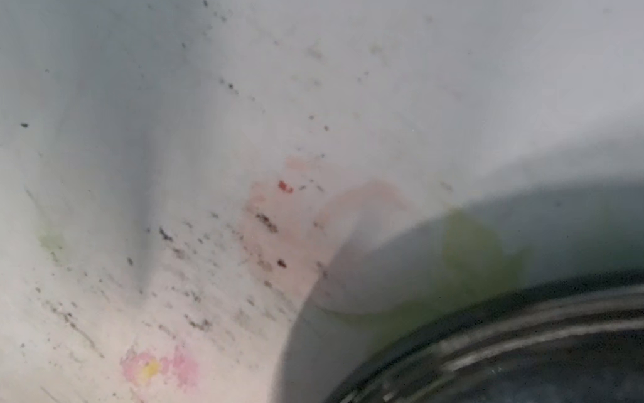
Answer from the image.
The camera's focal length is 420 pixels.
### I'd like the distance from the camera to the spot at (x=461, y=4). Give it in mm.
81mm.

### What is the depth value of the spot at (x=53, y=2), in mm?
The spot at (x=53, y=2) sits about 88mm away.

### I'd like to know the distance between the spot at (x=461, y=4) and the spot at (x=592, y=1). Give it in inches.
I get 0.7in.

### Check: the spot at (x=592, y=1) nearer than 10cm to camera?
Yes

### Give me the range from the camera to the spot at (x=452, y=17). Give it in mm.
About 82mm from the camera.

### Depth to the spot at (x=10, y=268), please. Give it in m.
Approximately 0.115m.

